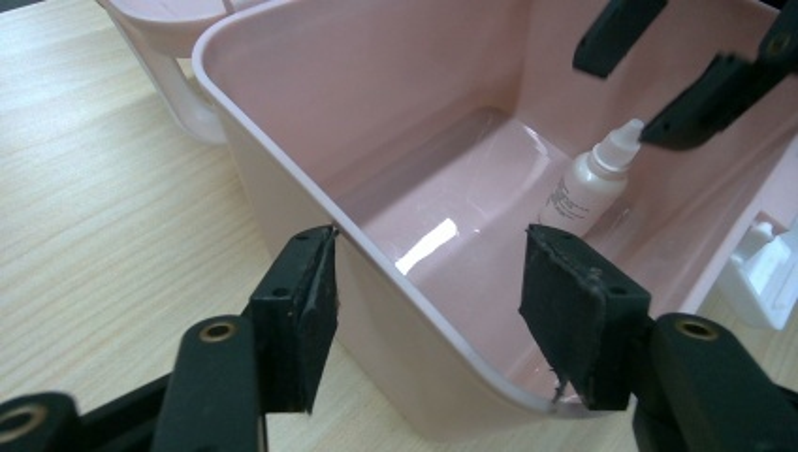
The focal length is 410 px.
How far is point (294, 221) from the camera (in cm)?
13.3
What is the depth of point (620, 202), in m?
0.273
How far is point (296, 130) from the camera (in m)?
0.190
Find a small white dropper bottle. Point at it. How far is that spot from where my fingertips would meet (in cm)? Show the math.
Where the fingertips would meet: at (433, 253), depth: about 11.4 cm
Small white dropper bottle: at (586, 189), depth: about 21.8 cm
Ahead = object depth - fingertip depth = 21.8 - 11.4 = 10.4 cm
Right of the fingertips: about 9.0 cm
Down from the fingertips: about -2.7 cm
Total distance = sqrt(ahead^2 + right^2 + down^2) = sqrt(10.4^2 + 9.0^2 + (-2.7)^2) = 14.0 cm
